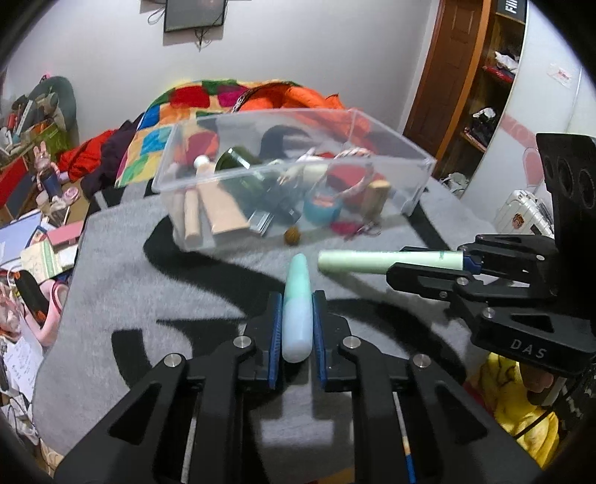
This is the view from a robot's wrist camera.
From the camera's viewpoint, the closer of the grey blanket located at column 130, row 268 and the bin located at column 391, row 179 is the grey blanket.
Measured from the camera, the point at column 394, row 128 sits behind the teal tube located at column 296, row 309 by 210.9 centimeters.
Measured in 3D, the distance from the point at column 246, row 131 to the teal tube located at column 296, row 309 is 24.6 centimeters.
